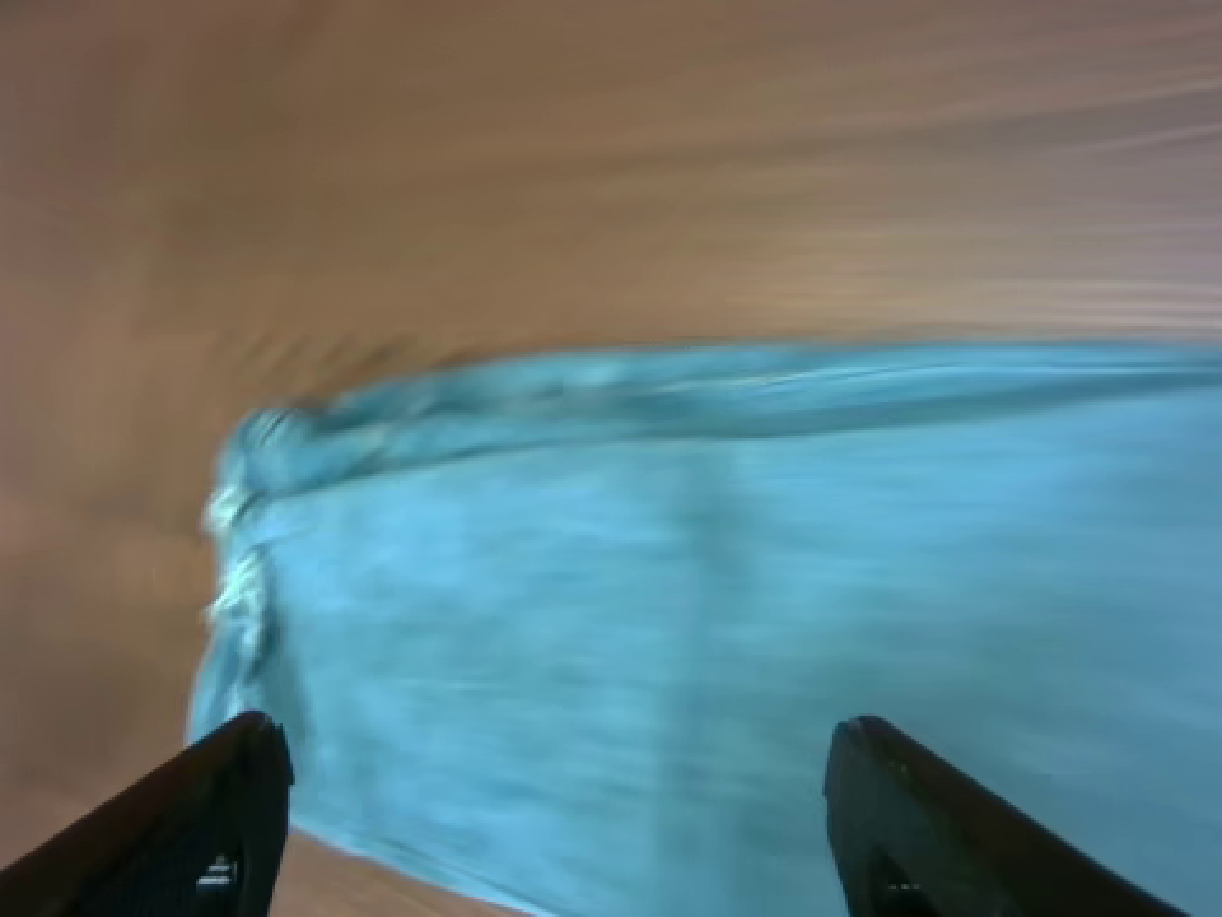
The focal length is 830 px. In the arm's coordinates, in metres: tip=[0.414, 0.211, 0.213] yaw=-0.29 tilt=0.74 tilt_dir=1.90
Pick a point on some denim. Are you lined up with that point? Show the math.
Denim: at (599, 561)
Going straight down, the gripper lands at: (854, 641)
Offset right in the image ≈ -0.099 m
Offset up in the image ≈ 0.029 m
Image right, in the arm's axes = (cos(yaw), sin(yaw)) = (cos(-0.29), sin(-0.29)) = (0.958, -0.286)
Image up, in the arm's axes = (-sin(yaw), cos(yaw)) = (0.286, 0.958)
Move = offset right × image right + offset up × image up = -0.099 × (0.958, -0.286) + 0.029 × (0.286, 0.958) = (-0.087, 0.056) m
Target = tip + move = (0.414, 0.211) + (-0.087, 0.056) = (0.327, 0.267) m
Length of the move = √((-0.087)² + 0.056²) = 0.103 m
Lined up (within 0.02 m)? 0.103 ≥ 0.02, so no
